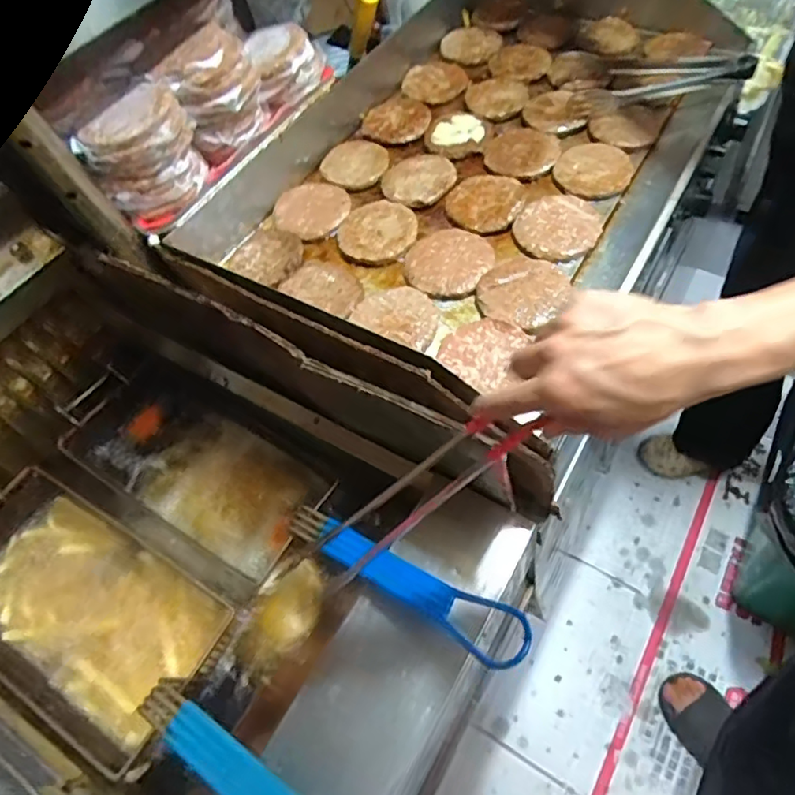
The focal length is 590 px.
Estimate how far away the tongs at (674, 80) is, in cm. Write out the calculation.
Edge pixels: (570, 94), (757, 65)
Actual size ≈ 26.9 cm
Size in pixels = √((757 - 570)² + (94 - 65)²) = 189 px
Depth = focal length × actual size / size in pixels = 590 × 26.9 / 189 = 84.0 cm
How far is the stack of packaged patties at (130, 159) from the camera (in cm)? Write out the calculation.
Edge pixels: (110, 104), (186, 206)
Actual size ≈ 14.0 cm
Size in pixels = √((186 - 110)² + (206 - 104)²) = 127 px
Depth = focal length × actual size / size in pixels = 590 × 14.0 / 127 = 65.0 cm
